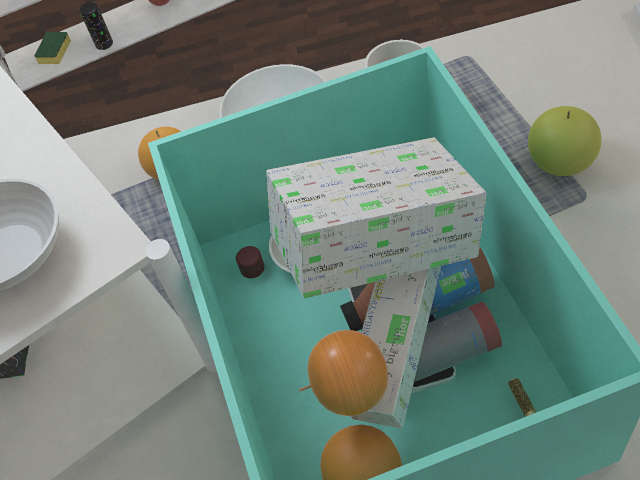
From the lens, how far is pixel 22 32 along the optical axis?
242.4 centimetres

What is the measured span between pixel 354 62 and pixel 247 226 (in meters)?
0.299

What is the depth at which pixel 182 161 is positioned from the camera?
80.5cm

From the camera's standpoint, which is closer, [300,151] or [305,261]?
[305,261]

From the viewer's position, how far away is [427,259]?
2.239 ft

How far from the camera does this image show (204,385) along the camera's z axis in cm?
81.0

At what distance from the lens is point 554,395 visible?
74.9 cm

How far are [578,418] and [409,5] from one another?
6.074 feet

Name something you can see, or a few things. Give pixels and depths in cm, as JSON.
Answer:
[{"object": "cylinder", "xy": [250, 262], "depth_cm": 85.5}]

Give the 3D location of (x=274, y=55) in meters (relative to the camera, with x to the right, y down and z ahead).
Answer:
(-0.126, -0.510, 2.207)

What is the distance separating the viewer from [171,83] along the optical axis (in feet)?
7.200

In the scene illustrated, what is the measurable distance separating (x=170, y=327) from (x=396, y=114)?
0.332 metres

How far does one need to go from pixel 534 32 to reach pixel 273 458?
2.153ft

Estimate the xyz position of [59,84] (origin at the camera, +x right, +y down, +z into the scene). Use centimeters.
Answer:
(-73.7, -44.0, 225.6)

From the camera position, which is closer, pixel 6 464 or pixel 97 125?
pixel 6 464

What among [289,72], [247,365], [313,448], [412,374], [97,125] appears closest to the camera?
[412,374]

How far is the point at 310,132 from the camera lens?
835 mm

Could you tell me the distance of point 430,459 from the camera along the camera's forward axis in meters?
0.558
